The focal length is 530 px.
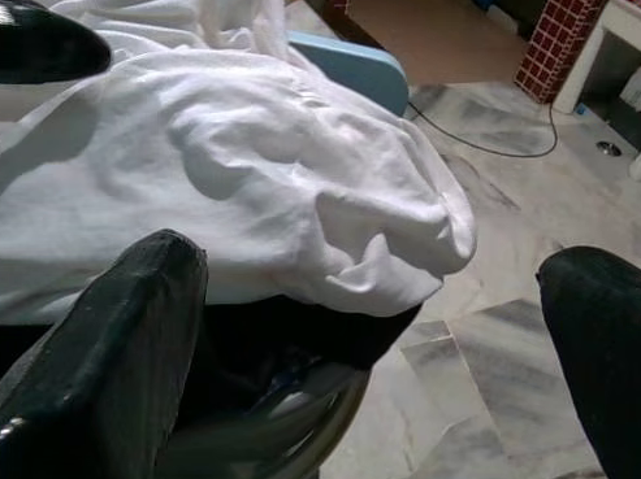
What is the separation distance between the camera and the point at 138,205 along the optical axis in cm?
23.7

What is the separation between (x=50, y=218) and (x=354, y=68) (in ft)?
1.10

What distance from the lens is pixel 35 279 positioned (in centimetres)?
22.1

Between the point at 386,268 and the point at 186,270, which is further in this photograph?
the point at 386,268

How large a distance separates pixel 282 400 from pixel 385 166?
0.490ft

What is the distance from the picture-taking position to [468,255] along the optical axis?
0.37 m

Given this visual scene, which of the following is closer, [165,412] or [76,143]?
[165,412]

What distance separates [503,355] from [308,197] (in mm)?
903

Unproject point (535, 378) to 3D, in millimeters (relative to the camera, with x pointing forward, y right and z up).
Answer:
(1015, 421, -273)

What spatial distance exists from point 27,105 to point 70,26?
0.08m

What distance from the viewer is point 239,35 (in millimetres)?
336

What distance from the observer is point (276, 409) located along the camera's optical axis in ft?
0.91

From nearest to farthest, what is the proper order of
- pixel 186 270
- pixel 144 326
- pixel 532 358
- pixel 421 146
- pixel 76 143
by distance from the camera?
1. pixel 144 326
2. pixel 186 270
3. pixel 76 143
4. pixel 421 146
5. pixel 532 358

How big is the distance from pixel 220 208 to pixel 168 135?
0.04 meters

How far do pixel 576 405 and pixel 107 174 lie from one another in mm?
217

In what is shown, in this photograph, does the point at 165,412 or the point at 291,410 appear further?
the point at 291,410

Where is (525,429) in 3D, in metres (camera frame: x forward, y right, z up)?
(0.937, 0.373, -0.345)

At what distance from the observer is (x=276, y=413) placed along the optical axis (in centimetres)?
27.8

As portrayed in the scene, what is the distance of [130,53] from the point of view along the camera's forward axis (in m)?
0.28

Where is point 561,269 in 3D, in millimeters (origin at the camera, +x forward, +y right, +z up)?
(93, 43, -5)

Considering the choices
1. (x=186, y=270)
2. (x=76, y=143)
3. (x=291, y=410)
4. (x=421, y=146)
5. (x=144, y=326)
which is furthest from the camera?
(x=421, y=146)

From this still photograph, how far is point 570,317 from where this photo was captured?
8.9cm

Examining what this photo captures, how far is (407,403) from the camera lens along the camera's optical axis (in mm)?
944
